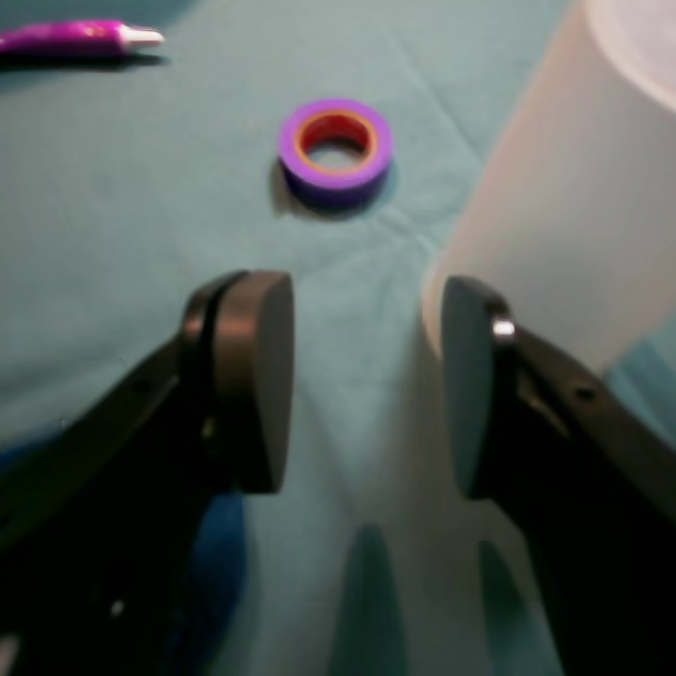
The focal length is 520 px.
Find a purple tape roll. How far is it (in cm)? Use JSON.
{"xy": [330, 189], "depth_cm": 21.0}
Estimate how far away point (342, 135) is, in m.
0.23
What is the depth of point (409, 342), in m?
0.20
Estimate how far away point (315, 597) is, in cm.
16.8
